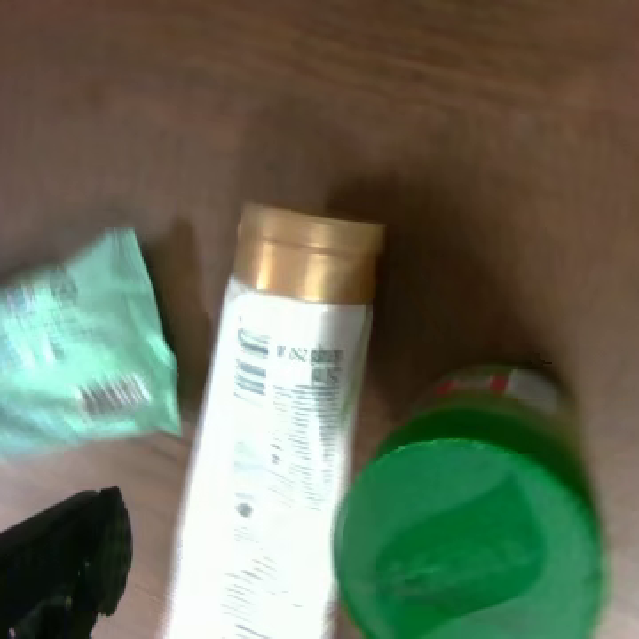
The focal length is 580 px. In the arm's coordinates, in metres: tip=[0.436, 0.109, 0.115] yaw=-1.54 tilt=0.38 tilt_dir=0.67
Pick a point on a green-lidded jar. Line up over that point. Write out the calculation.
Green-lidded jar: at (469, 561)
Where the gripper would land: (439, 448)
Error right in the image ≈ 0.007 m
Error up in the image ≈ -0.027 m
Image right, in the arm's axes = (cos(yaw), sin(yaw)) = (cos(-1.54), sin(-1.54)) = (0.031, -1.000)
Image up, in the arm's axes = (-sin(yaw), cos(yaw)) = (1.000, 0.031)
Move = error right × image right + error up × image up = 0.007 × (0.031, -1.000) + (-0.027) × (1.000, 0.031) = (-0.027, -0.008) m
Goal = tip + move = (0.436, 0.109) + (-0.027, -0.008) = (0.409, 0.101) m
Distance to move = √((-0.027)² + (-0.008)²) = 0.028 m
Lined up before the move (within 0.02 m)? 0.028 ≥ 0.02, so no
